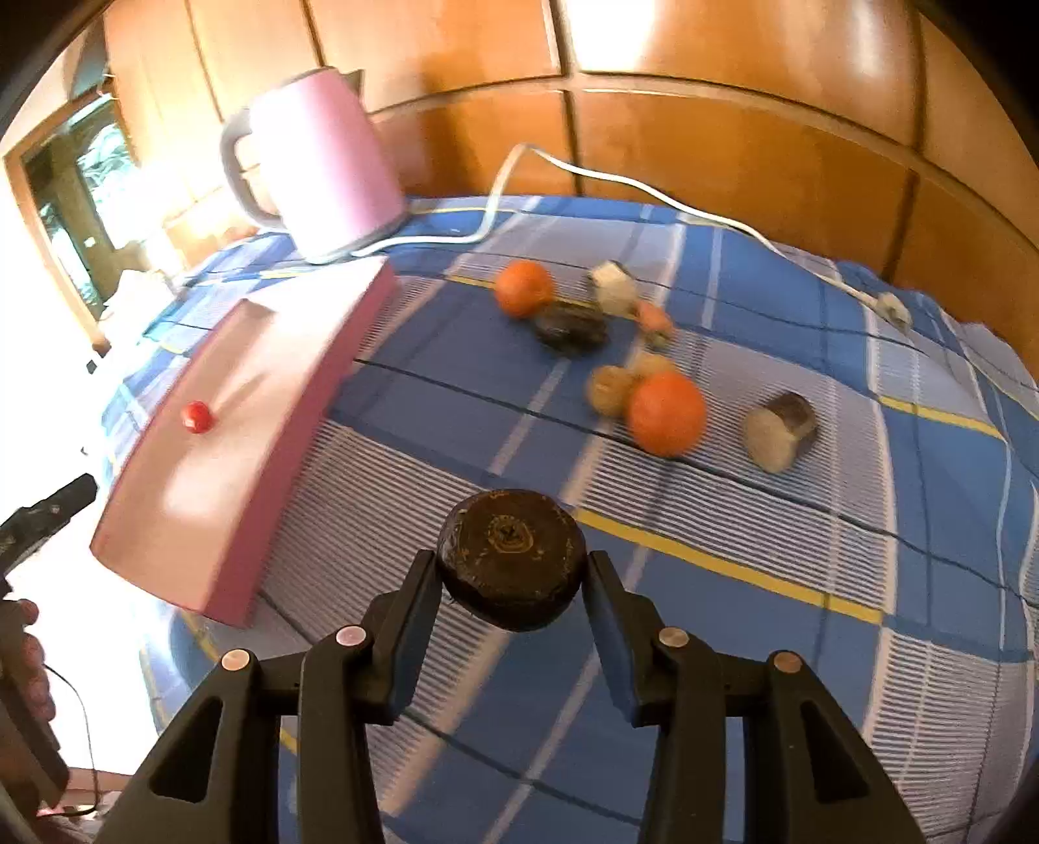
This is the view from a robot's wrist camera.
Which side of the pink electric kettle near column 333, row 186 is the midpoint between the pink electric kettle near column 333, row 186 and the dark round fruit near column 510, row 549, left or right?
right

If the pink electric kettle near column 333, row 186 is handed over to where the dark round fruit near column 510, row 549 sits, which way does it travel in the image, left or right?
right

